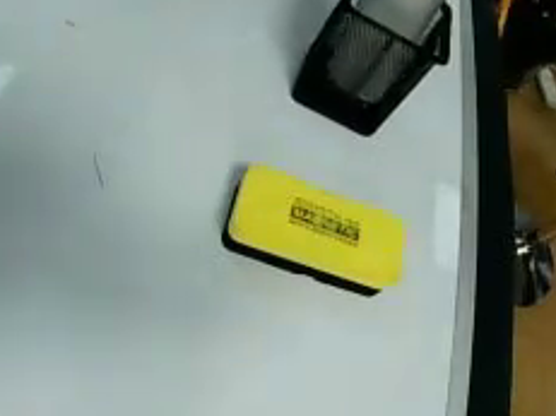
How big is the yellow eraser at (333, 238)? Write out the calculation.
Actual size: about 10.8 cm
Endpoints: (235, 203), (400, 262)
Apparent size = sqrt((400 - 235)^2 + (262 - 203)^2) = 175 px
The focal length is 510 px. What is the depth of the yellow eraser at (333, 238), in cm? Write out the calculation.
Distance = focal length * actual size / apparent size = 510 * 10.8 / 175 = 31.5 cm
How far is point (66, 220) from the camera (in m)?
0.267
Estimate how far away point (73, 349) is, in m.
0.240
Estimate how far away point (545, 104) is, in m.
2.033
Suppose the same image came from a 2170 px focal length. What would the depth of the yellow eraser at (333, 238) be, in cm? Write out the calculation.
Distance = focal length * actual size / apparent size = 2170 * 10.8 / 175 = 133.9 cm
